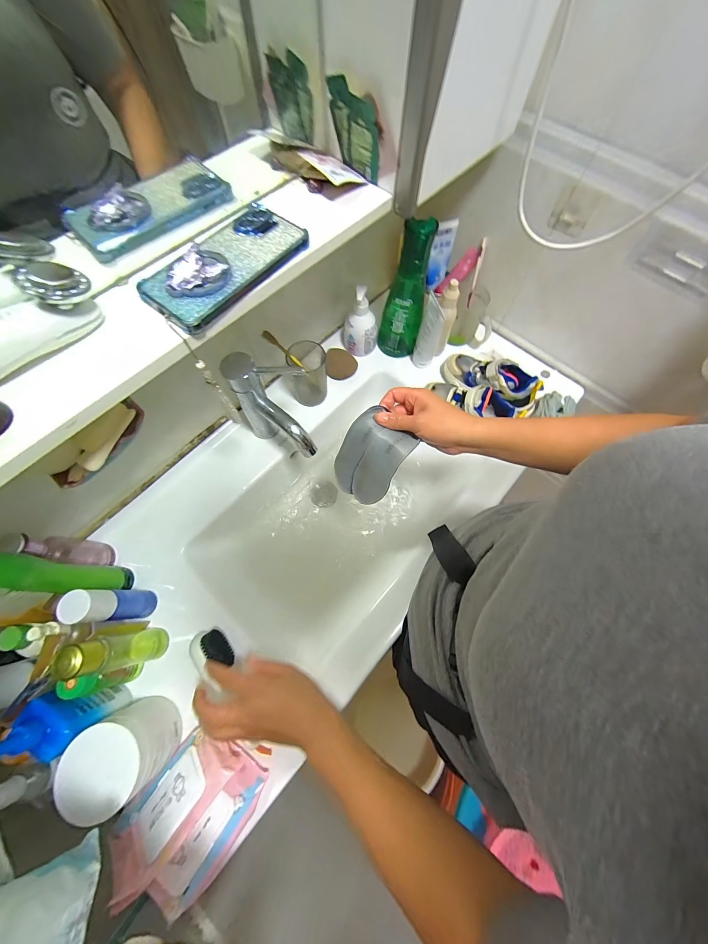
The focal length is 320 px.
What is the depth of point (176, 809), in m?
0.379
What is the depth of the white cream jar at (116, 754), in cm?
39.5
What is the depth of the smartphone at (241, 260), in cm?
31.4
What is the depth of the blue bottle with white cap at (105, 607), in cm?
43.6
